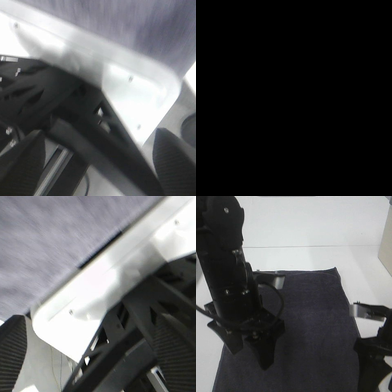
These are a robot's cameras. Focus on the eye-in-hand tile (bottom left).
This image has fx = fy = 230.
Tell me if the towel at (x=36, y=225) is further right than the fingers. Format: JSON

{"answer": false}

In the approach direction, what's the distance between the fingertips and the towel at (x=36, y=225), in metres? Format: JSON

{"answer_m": 0.089}

